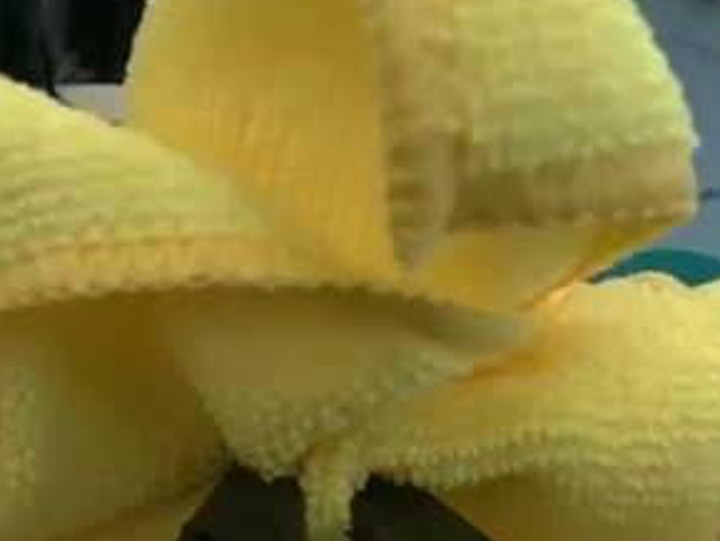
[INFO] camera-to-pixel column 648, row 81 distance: 3.3 inches
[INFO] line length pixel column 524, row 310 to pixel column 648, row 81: 1.1 inches
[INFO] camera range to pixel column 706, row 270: 18.3 inches
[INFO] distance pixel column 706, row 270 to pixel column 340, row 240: 16.5 inches
